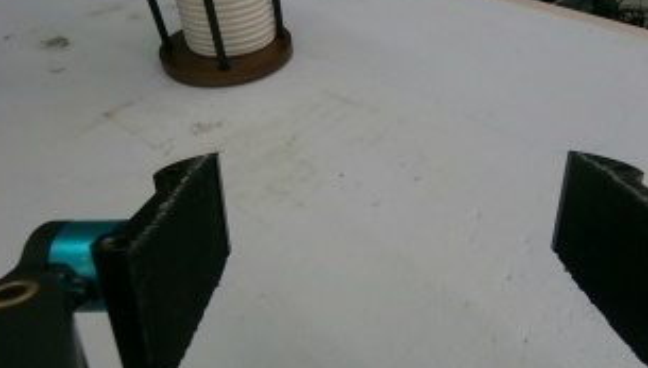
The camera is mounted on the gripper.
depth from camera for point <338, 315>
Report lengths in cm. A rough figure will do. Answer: 20 cm
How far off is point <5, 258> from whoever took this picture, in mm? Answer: 243 mm
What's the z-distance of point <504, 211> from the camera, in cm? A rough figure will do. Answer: 25 cm
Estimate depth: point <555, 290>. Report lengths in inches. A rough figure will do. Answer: 8 in
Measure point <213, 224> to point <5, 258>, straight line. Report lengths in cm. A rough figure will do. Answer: 20 cm
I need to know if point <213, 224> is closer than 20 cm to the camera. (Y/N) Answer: Y
